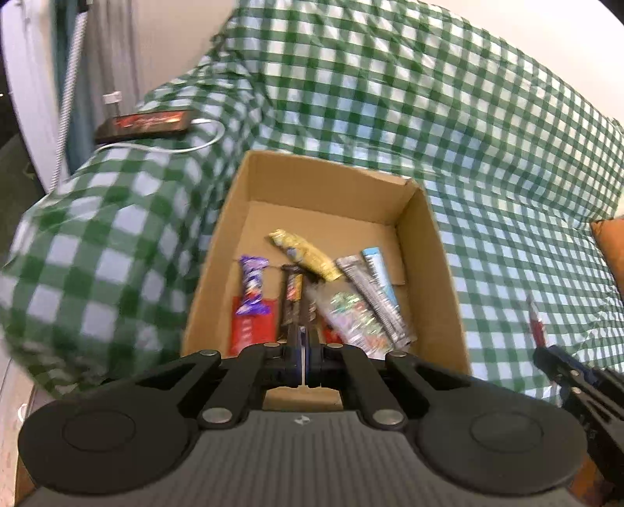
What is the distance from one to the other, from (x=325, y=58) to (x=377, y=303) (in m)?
0.548

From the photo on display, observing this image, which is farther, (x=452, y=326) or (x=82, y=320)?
(x=452, y=326)

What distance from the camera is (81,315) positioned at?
0.202 meters

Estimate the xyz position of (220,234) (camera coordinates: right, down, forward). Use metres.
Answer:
(-0.094, -0.028, 0.314)

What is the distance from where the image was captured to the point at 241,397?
0.216 feet

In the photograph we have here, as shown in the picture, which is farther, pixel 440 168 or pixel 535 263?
pixel 440 168

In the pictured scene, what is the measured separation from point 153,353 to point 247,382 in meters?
0.240

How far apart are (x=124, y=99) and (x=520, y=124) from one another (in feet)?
3.941

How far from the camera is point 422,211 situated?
419mm

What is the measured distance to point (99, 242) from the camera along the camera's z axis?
9.45 inches

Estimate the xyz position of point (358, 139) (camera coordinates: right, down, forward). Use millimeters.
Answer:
(133, -298, 667)

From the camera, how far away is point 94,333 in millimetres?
206

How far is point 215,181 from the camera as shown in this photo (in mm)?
439

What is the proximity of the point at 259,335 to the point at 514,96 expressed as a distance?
2.736ft

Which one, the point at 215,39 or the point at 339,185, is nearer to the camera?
the point at 339,185

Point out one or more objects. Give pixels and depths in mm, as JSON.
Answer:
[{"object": "purple bar", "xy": [252, 286], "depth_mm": 355}, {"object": "yellow packet", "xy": [306, 254], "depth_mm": 405}]

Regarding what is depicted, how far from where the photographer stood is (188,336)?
0.227 m

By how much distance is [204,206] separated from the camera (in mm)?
414
